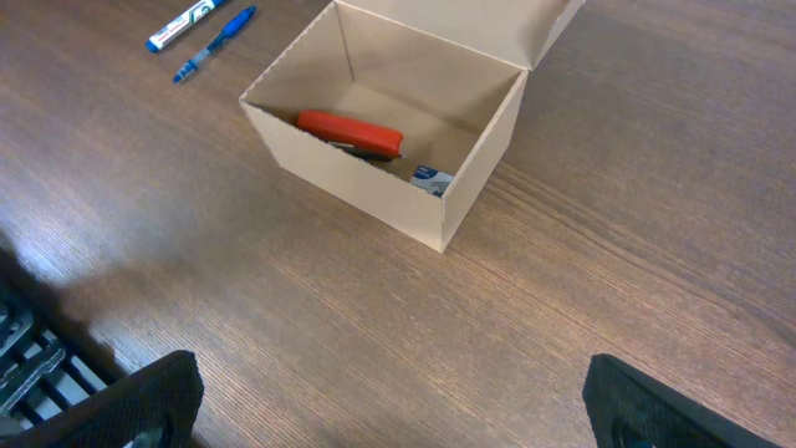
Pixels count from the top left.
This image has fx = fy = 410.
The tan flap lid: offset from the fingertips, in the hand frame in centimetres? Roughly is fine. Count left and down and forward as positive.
(-10, -8, +31)
